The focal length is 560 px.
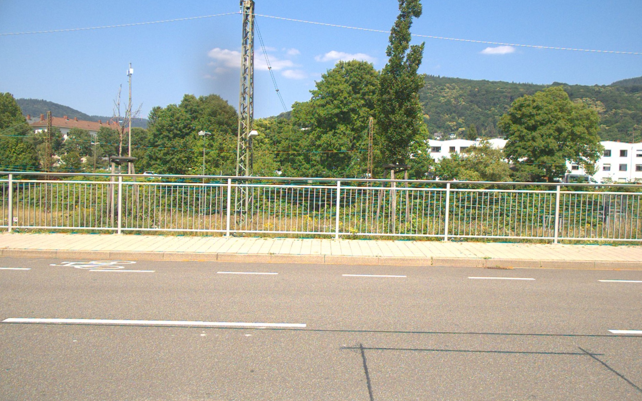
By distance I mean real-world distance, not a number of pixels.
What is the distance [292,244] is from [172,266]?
9.08 feet

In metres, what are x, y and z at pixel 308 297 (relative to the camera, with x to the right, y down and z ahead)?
(-0.15, 1.10, 6.62)

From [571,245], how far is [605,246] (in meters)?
0.67

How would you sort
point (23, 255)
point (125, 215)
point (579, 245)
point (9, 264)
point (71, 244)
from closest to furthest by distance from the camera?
point (9, 264) < point (23, 255) < point (71, 244) < point (579, 245) < point (125, 215)

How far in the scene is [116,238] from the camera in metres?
11.3

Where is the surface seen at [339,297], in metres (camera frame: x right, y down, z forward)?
(0.23, 1.10, 6.67)

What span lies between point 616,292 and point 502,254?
304cm

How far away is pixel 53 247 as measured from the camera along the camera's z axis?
410 inches

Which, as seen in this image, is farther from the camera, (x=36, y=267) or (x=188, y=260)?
(x=188, y=260)

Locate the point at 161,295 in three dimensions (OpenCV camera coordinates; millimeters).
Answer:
(-1875, 1064, 6559)

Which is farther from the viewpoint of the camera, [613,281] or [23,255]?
[23,255]

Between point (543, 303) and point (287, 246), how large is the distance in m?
5.35

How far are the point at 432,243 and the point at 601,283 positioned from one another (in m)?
3.84

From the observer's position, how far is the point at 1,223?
42.0 ft

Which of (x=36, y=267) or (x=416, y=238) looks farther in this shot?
(x=416, y=238)

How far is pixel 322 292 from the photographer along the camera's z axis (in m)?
6.83

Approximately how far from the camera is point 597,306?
6305mm

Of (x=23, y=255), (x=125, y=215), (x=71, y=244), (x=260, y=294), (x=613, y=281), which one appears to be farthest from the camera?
(x=125, y=215)

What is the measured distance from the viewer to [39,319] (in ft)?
17.7

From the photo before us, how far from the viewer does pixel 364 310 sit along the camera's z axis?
591 cm

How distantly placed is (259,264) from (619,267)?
247 inches

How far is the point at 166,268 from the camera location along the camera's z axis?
864 centimetres

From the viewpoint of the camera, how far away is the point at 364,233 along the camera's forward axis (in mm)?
13148
